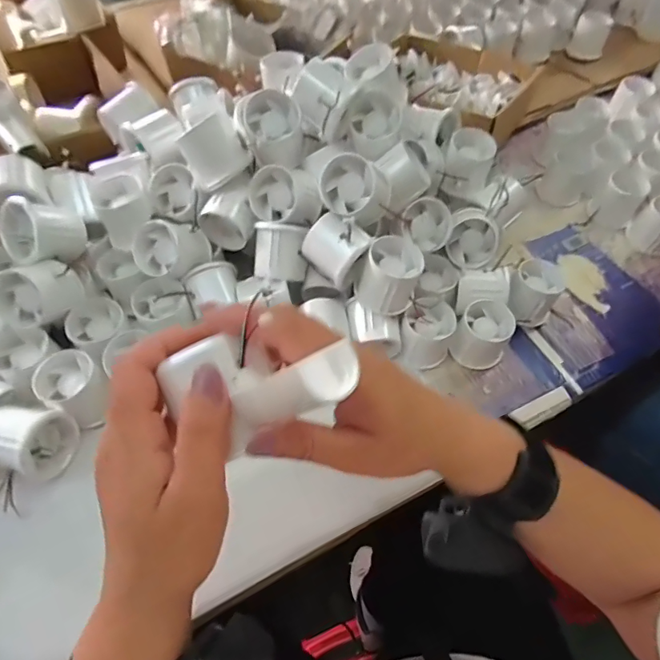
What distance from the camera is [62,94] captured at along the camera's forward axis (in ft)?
2.412

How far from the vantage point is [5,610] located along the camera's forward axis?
33.7 cm

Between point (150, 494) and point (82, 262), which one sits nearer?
point (150, 494)

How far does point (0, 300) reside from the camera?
1.386 feet

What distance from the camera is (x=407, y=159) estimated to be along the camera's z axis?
0.439m

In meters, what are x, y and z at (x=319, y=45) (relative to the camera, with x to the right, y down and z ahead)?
(-0.012, -0.416, 0.722)

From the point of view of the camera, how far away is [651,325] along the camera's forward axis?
0.502 metres

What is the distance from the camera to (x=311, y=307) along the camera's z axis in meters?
0.443

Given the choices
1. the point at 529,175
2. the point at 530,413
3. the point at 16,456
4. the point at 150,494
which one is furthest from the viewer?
the point at 529,175

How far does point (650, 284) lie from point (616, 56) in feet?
1.732

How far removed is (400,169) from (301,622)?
0.939m

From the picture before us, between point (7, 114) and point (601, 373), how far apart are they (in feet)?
2.310

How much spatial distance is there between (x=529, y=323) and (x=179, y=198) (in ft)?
1.261

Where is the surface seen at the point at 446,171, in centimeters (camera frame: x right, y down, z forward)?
(13.1, -17.2, 51.7)

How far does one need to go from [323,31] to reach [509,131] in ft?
1.014

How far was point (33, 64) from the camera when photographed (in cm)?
69.3

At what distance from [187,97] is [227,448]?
50.3 cm

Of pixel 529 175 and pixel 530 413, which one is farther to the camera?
pixel 529 175

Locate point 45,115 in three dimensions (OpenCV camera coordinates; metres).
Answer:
(-0.349, -0.259, 0.604)

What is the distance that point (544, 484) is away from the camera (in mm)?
254

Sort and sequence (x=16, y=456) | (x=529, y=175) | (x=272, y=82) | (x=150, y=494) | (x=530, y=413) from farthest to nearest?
1. (x=529, y=175)
2. (x=272, y=82)
3. (x=530, y=413)
4. (x=16, y=456)
5. (x=150, y=494)

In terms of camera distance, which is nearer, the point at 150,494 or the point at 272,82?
the point at 150,494

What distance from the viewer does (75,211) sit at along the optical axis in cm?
48.2
